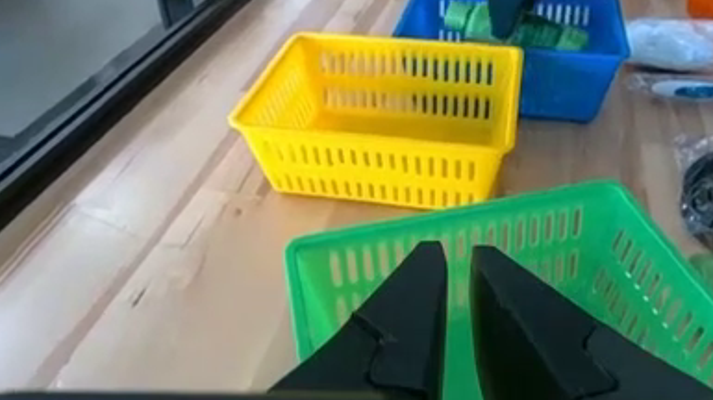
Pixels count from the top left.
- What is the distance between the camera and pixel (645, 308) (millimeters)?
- Approximately 249 mm
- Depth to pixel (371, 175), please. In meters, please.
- Approximately 0.340 m
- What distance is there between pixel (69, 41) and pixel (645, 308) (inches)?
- Approximately 110.9 in
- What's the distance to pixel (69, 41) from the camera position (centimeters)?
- Approximately 261.9 cm
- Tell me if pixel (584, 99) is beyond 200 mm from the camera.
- Yes
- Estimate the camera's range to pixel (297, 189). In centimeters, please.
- Approximately 36.9 cm
